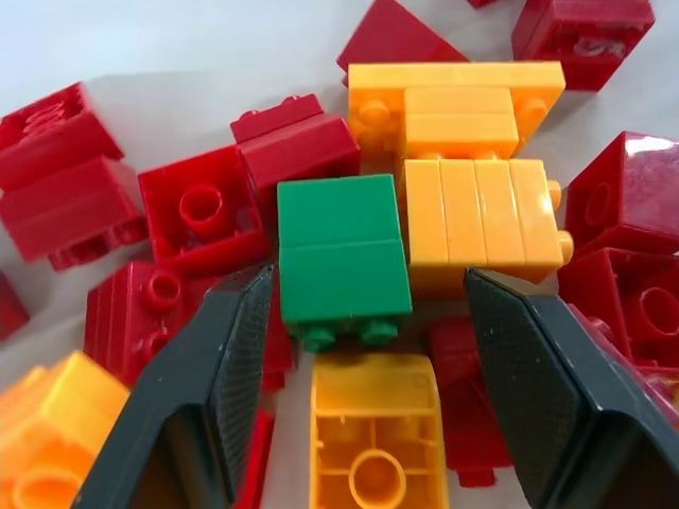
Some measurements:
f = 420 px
**Question:** Can you estimate how wide the green block actually is?
**Answer:** 30 millimetres.

**Question:** Along the viewing direction, how far away is the green block?
**Answer:** 100 millimetres.

